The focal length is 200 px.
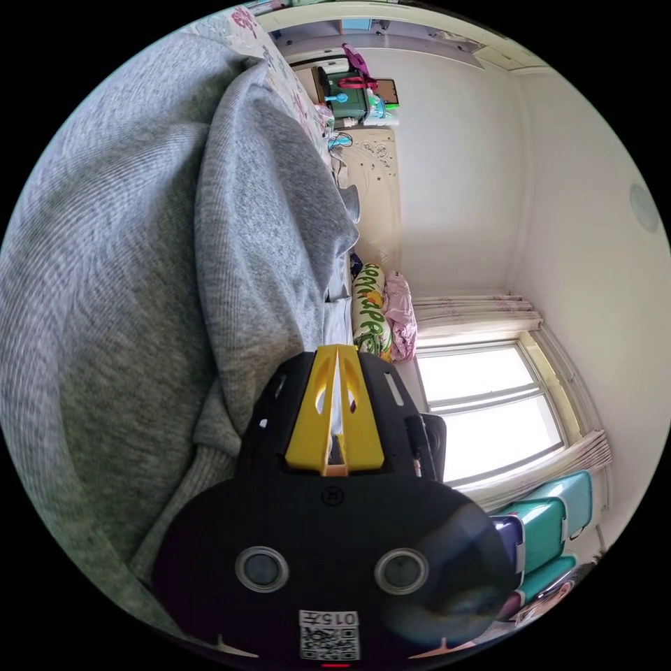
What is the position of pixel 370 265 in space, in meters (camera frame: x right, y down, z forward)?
(0.370, -0.850, 2.050)

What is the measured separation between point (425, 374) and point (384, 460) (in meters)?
2.30

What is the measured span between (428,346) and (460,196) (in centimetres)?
190.2

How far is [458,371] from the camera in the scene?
202.7cm

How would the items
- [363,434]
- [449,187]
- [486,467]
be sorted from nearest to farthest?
[363,434] → [486,467] → [449,187]

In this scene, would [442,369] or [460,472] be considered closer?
[460,472]

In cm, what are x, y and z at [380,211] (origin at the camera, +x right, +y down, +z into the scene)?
(49.1, -148.2, 190.9)

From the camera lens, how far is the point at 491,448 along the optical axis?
137.6 centimetres

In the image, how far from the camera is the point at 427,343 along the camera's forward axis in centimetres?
218.8

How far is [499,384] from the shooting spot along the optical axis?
5.802 ft

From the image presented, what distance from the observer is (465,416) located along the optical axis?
1664mm

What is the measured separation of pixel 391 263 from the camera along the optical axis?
237.3cm

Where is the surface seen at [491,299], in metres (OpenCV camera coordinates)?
(2.113, -0.595, 2.184)

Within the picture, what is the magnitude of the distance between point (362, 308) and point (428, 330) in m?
0.97

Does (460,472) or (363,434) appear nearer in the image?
(363,434)

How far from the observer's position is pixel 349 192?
44.6 centimetres

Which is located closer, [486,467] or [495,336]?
[486,467]

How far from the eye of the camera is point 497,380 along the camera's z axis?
1.80 meters

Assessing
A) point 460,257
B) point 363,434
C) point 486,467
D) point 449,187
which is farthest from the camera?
point 460,257

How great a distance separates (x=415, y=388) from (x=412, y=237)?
177.1 cm

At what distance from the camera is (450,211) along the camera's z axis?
6.012 ft

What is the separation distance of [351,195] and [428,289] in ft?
8.29

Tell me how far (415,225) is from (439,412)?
2.12 meters
